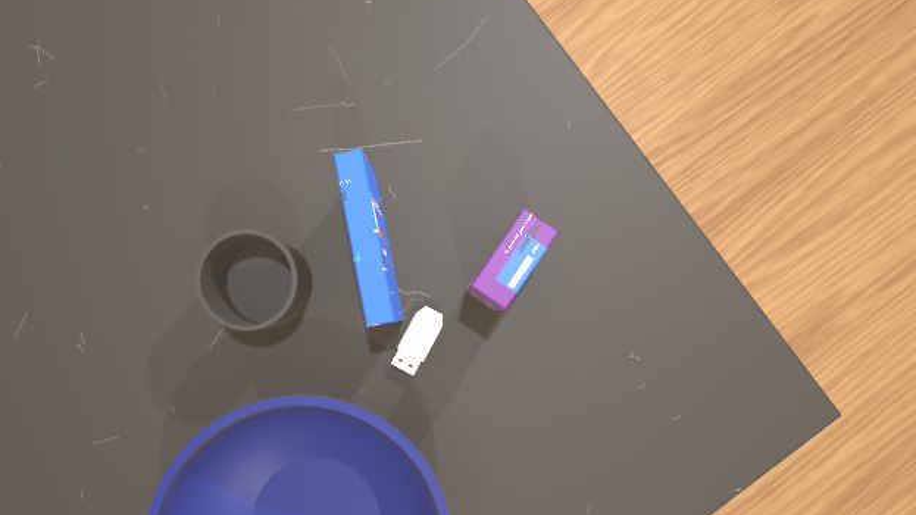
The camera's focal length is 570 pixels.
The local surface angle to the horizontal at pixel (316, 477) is 0 deg.
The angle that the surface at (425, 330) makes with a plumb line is 89 deg.
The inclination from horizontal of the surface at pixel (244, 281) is 0 deg.
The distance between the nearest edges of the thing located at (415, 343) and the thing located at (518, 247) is 1.9 cm.
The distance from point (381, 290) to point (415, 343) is 5.8 cm.
